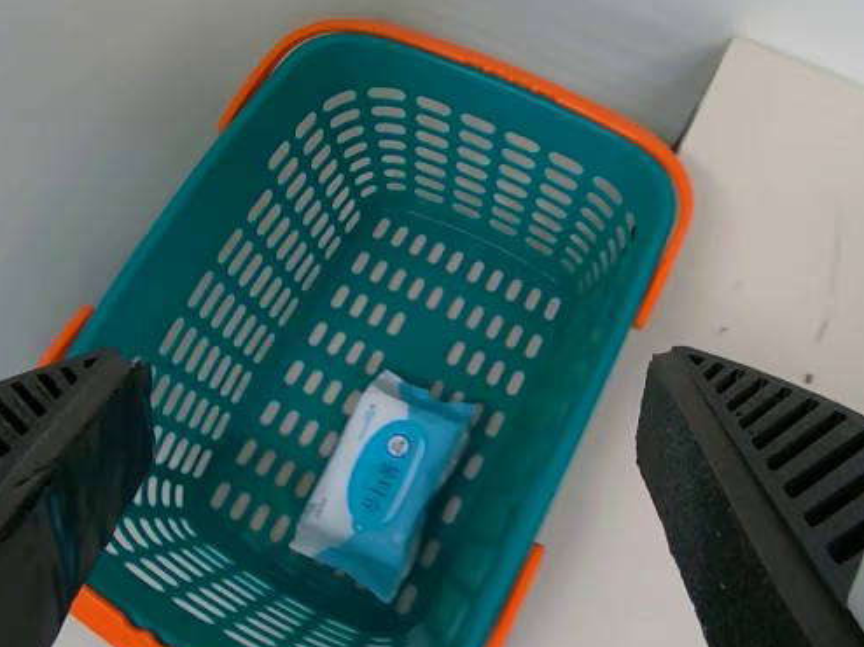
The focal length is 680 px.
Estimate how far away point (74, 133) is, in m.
0.47
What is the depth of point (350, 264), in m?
0.59
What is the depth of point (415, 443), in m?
0.49
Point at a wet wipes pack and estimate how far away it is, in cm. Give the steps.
Location: (382, 485)
Edge pixels: (341, 573), (425, 390)
Span in pixels = √((425 − 341)² + (573 − 390)²) = 201 px
Physical span ≈ 14.4 cm
Distance from the camera = focal length × physical span ÷ span in pixels = 680 × 14.4 ÷ 201 = 48.7 cm
